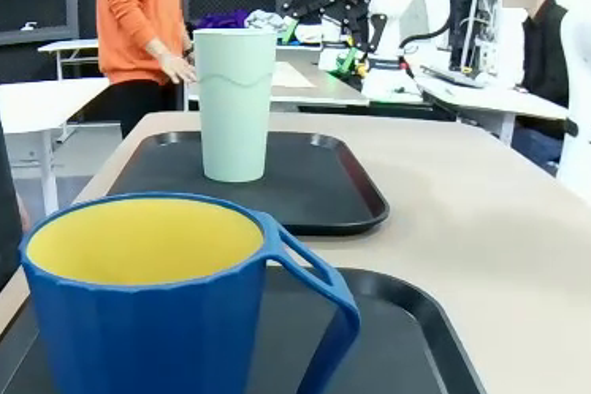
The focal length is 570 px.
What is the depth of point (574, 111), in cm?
79.4
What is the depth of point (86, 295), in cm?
14.3
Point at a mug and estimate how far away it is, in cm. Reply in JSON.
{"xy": [165, 247], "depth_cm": 20.3}
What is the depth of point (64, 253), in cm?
18.2
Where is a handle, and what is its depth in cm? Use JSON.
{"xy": [346, 323], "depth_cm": 18.2}
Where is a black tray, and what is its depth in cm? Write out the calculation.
Location: (317, 189)
Endpoints: (116, 181), (374, 185)
Size in the image = √((374 − 116)² + (185 − 181)²) = 258 px
Physical size ≈ 26.8 cm
Distance from the camera = focal length × physical size / size in the image = 570 × 26.8 / 258 = 59.2 cm
